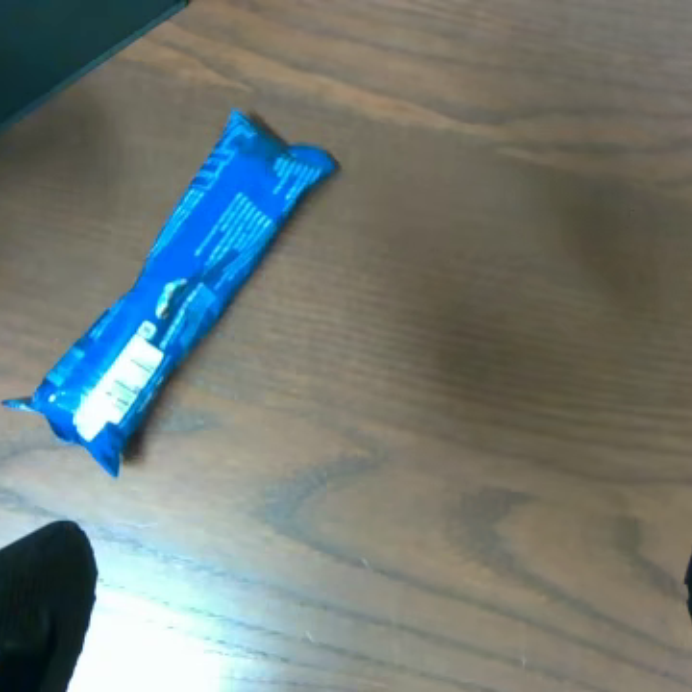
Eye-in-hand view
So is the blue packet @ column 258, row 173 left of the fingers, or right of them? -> Should be left.
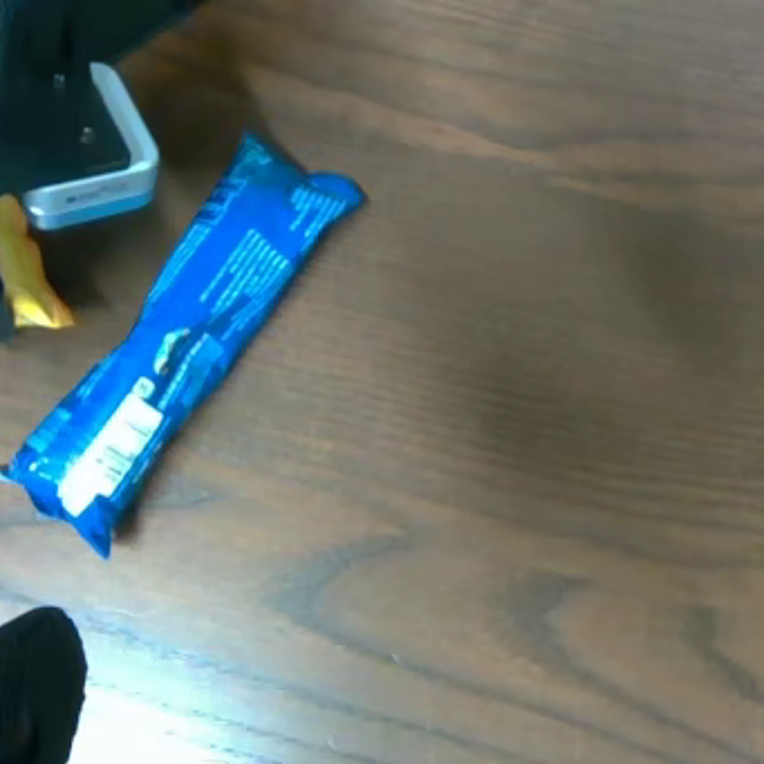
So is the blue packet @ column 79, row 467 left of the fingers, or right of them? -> Should be left.
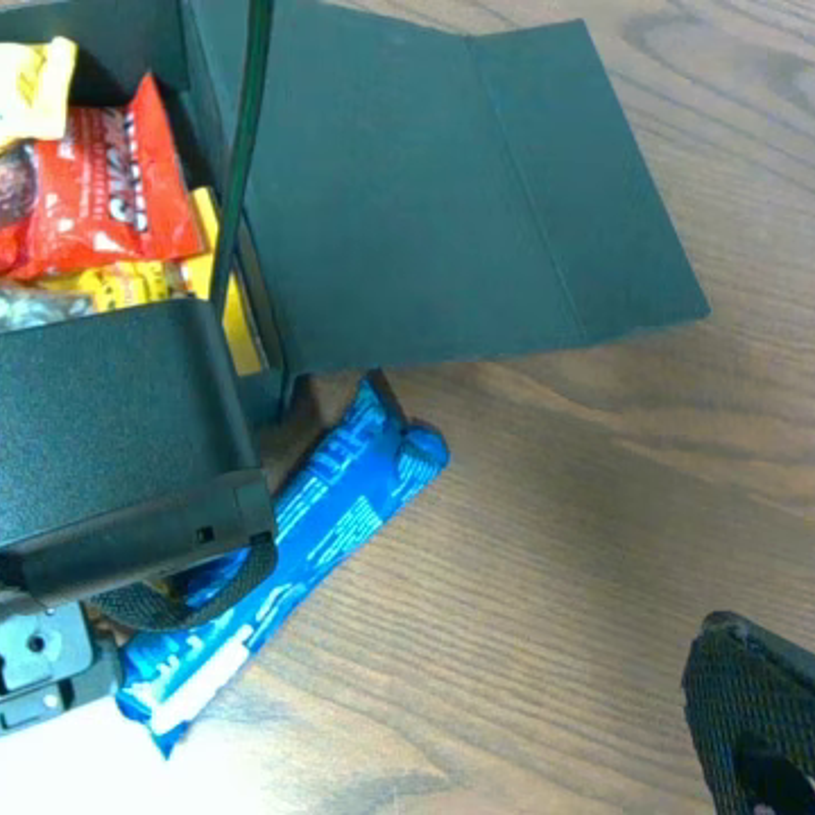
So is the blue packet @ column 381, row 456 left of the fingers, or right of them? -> Should be right.
